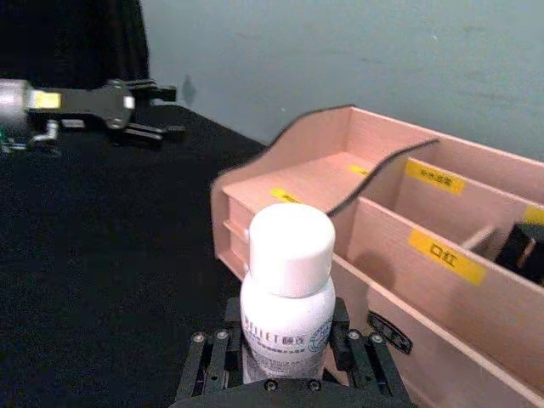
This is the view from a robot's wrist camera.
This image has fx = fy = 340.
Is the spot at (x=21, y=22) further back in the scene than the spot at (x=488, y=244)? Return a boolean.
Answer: True
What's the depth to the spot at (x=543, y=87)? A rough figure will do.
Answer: 0.31m
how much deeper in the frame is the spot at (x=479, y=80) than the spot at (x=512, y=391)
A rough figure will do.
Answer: 0.20m
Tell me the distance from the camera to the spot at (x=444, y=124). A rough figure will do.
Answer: 0.39m
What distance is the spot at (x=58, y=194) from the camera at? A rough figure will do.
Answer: 0.45m
